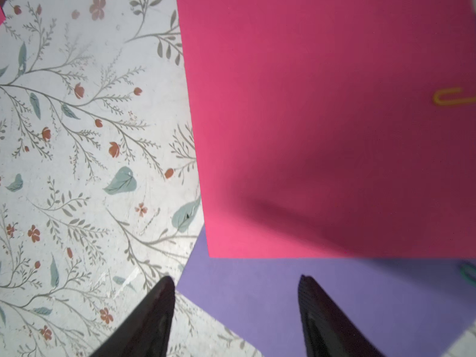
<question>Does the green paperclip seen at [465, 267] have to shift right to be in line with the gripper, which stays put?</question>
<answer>No.</answer>
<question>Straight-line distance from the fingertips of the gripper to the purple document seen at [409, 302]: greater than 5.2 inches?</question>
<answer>No.</answer>
